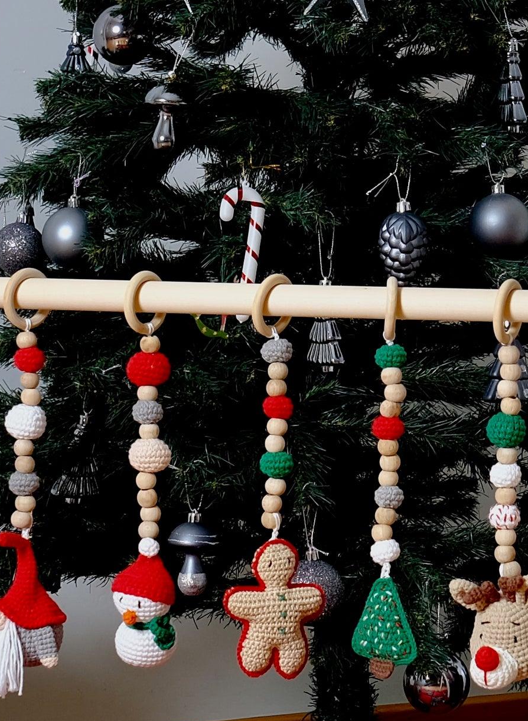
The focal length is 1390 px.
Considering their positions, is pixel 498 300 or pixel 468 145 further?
pixel 468 145

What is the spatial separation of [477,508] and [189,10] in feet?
2.42

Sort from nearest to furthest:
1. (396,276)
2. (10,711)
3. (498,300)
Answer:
1. (498,300)
2. (396,276)
3. (10,711)

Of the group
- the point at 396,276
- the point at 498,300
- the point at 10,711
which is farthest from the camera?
the point at 10,711

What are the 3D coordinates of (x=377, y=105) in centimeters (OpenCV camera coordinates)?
(11, -25, 134)

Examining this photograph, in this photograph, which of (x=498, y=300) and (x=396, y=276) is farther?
(x=396, y=276)

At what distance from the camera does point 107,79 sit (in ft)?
4.62

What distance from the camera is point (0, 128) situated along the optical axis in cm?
183

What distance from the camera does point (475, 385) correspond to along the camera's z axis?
1.35 metres

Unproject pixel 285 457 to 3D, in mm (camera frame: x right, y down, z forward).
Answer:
(17, 76, 1086)

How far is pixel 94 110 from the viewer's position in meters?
1.38

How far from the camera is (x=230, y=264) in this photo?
136cm

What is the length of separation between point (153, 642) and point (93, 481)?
382 mm

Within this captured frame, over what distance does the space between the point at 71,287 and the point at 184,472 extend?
12.6 inches

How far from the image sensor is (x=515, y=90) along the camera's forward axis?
1377 mm

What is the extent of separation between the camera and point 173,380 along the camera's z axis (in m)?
1.38

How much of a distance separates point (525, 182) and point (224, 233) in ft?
1.02

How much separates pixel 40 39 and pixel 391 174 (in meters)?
0.67

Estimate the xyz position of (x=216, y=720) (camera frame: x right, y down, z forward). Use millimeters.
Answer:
(-66, 503, 1944)

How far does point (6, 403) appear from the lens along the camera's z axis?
56.0 inches

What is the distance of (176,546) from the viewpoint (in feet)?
4.54

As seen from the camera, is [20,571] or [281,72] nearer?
[20,571]

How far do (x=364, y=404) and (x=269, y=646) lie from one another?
32cm
